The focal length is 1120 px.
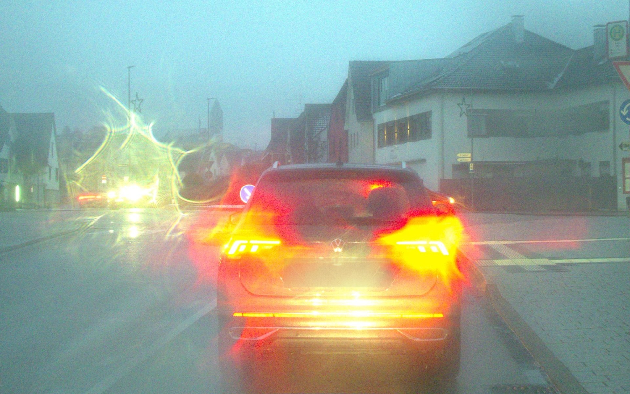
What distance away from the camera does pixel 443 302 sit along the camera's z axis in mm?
7607

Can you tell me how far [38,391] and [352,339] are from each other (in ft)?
7.71

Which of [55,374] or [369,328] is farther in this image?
[55,374]

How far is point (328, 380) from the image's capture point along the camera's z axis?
24.9 ft

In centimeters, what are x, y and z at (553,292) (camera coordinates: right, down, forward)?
(304, 125, 1417)

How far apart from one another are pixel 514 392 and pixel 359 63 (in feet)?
8.69

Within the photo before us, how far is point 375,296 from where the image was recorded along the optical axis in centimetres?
768

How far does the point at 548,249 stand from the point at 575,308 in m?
8.60

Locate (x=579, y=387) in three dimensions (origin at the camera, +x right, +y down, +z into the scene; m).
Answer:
(1.95, 1.42, 8.24)

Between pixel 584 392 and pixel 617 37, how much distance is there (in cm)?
1628

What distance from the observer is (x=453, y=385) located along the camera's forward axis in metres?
7.92

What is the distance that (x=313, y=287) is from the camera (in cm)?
766

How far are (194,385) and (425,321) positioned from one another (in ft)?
6.19

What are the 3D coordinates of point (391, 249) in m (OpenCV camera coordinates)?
(0.53, 0.38, 7.68)

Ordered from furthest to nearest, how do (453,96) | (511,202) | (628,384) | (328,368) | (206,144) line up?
(453,96) → (511,202) → (206,144) → (628,384) → (328,368)

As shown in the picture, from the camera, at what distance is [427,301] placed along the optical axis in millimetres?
7655

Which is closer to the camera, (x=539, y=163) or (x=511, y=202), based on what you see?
(x=511, y=202)

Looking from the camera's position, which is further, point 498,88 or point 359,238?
point 498,88

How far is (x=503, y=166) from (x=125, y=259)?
5139 cm

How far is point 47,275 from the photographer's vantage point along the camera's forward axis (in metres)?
17.0

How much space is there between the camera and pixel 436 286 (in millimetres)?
7673

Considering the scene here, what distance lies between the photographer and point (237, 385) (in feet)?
26.0

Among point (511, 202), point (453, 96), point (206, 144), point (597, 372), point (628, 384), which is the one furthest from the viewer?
point (453, 96)
